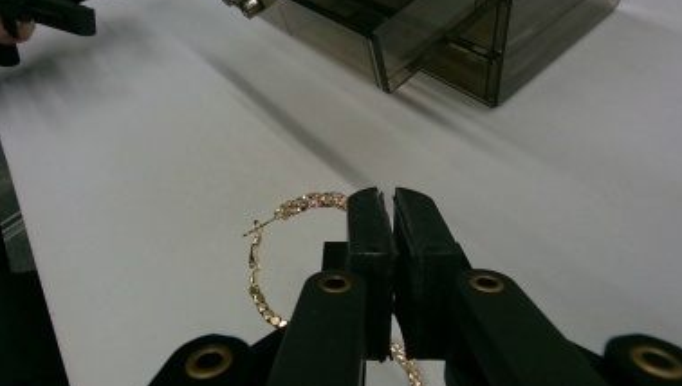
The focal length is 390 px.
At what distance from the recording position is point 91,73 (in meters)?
0.379

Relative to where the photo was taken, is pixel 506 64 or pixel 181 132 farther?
pixel 181 132

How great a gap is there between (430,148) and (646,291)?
126mm

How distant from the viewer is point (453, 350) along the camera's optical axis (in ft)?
0.237

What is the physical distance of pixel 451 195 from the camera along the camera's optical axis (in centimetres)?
21.3

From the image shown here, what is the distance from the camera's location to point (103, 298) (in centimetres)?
22.0

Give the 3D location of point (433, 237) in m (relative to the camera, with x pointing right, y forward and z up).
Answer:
(0.019, 0.080, -0.009)

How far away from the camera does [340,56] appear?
18.5cm

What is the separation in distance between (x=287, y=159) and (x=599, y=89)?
0.199 m

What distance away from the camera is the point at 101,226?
0.254 m

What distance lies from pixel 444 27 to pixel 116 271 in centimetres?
22.1

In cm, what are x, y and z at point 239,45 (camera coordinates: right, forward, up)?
(-9.1, 35.3, 13.2)

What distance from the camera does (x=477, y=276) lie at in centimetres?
7.1

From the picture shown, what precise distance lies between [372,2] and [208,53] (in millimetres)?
168

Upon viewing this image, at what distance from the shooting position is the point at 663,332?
0.153 metres

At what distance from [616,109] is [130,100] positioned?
14.15 inches

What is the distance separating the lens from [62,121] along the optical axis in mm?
338

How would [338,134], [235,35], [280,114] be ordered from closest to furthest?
[338,134], [280,114], [235,35]

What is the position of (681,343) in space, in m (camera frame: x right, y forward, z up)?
(0.134, 0.150, -0.059)

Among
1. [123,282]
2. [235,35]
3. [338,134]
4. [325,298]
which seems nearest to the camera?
[325,298]

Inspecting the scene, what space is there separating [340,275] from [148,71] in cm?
35.8

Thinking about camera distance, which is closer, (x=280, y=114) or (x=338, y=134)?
(x=338, y=134)

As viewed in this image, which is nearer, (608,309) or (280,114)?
(608,309)
